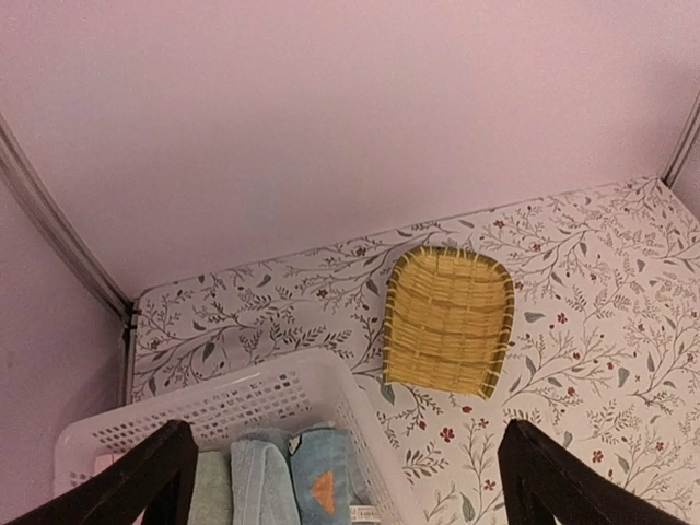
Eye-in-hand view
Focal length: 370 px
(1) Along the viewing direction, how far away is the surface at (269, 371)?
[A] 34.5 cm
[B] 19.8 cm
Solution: [A]
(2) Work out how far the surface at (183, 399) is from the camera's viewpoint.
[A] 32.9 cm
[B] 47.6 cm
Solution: [A]
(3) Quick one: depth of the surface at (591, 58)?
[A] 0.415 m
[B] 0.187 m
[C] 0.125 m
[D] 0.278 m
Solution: [A]
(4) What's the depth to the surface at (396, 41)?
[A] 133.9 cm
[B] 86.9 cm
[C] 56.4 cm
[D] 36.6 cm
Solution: [D]
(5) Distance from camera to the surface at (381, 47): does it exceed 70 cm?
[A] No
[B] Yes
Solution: [A]
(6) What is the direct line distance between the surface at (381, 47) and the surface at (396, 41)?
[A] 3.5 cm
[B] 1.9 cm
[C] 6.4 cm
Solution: [B]
